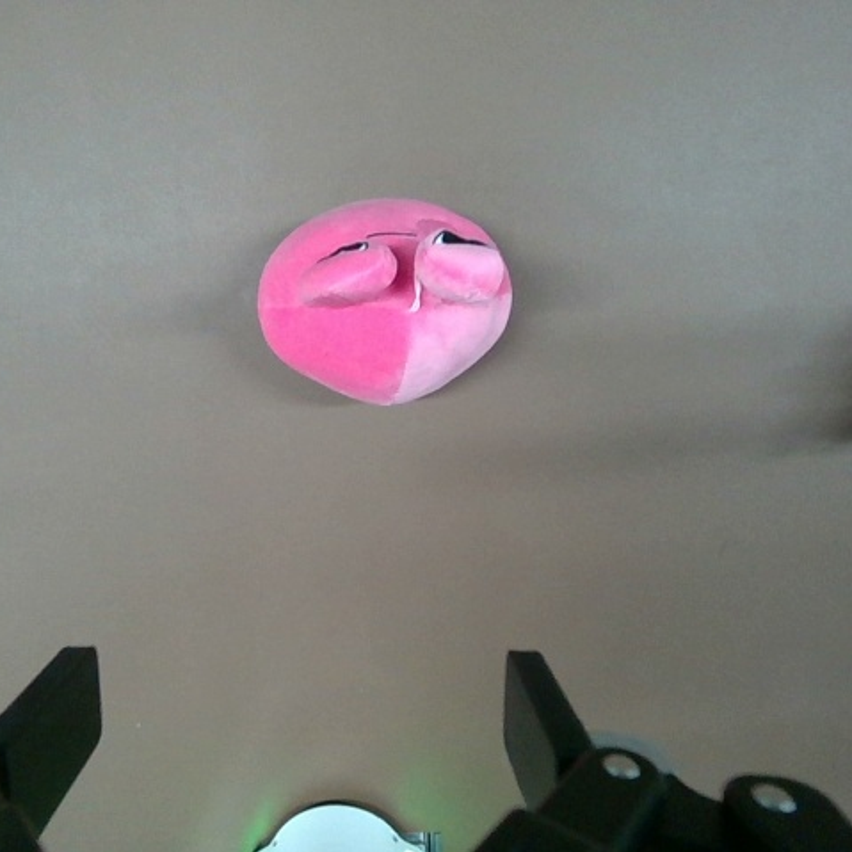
teleop check: sideways distance from claw to the pink toy at pixel 386,292?
A. right 4 cm
B. left 4 cm
A

Up or down from the gripper's aim in the wrist cam: how far to the pink toy at pixel 386,292?
A. up 13 cm
B. down 13 cm
A

Compute the distance along the gripper's forward axis from the finger tips to the pink toy at pixel 386,292.
A. 14 cm
B. 10 cm
C. 30 cm
D. 21 cm
C

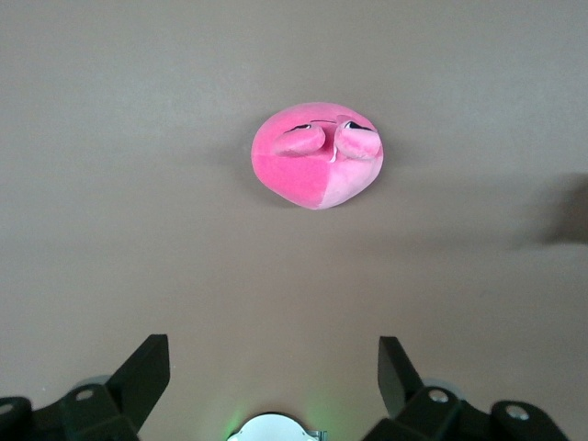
teleop check: sideways distance from claw to the pink toy at pixel 317,153?
A. right 4 cm
B. left 4 cm
A

Up or down from the gripper's aim in the wrist cam: how far to the pink toy at pixel 317,153?
A. down 13 cm
B. up 13 cm
B

Compute the distance along the gripper's forward axis from the finger tips to the pink toy at pixel 317,153.
A. 47 cm
B. 29 cm
B

